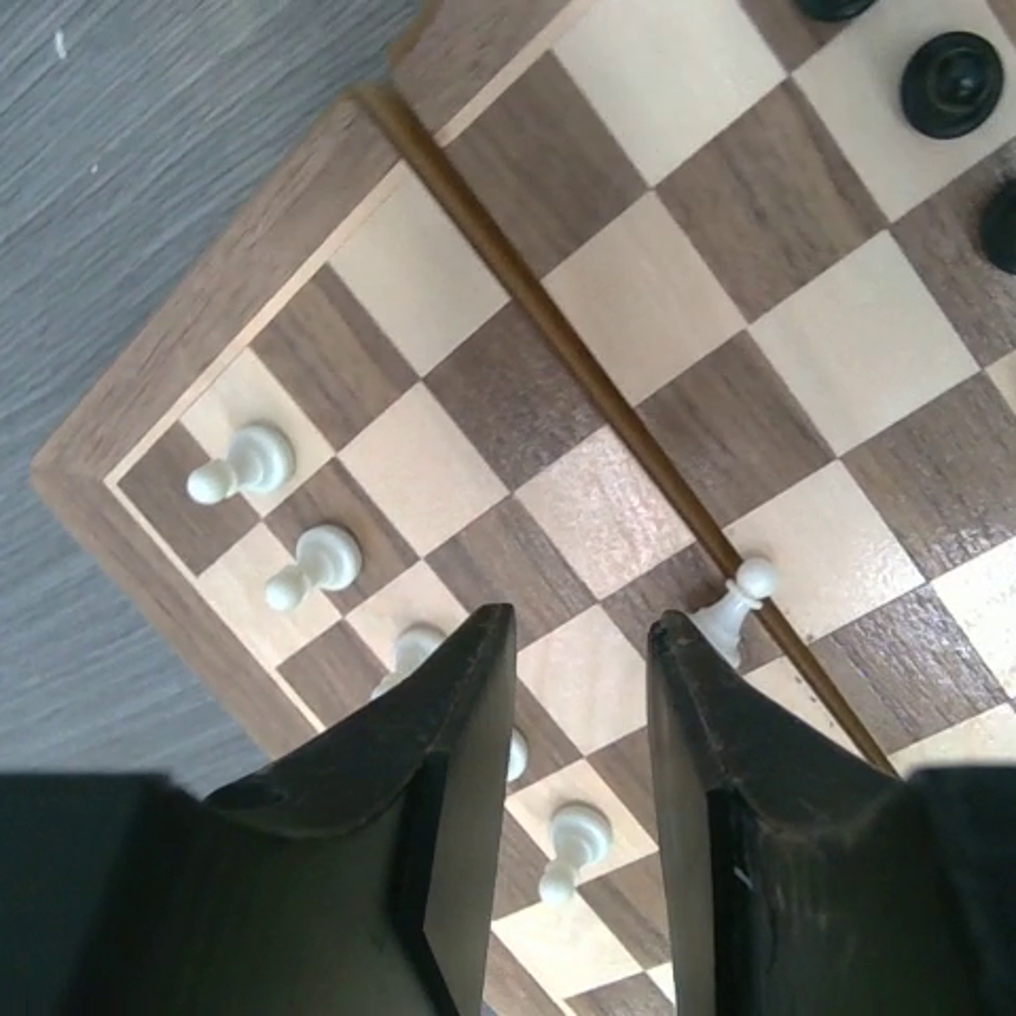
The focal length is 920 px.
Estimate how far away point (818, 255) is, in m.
0.163
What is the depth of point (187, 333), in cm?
20.7
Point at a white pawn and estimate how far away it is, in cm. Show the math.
Pixel: (252, 470)
Endpoints: (212, 502), (283, 435)
Span in pixels = √((283 − 212)² + (502 − 435)²) = 98 px
Actual span ≈ 2.2 cm
Depth = focal length × actual span ÷ span in pixels = 920 × 2.2 ÷ 98 = 20.7 cm
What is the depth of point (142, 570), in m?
0.239
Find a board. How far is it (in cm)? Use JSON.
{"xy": [727, 206], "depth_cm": 16.5}
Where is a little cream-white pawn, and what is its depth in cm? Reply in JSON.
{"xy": [576, 826], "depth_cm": 22.1}
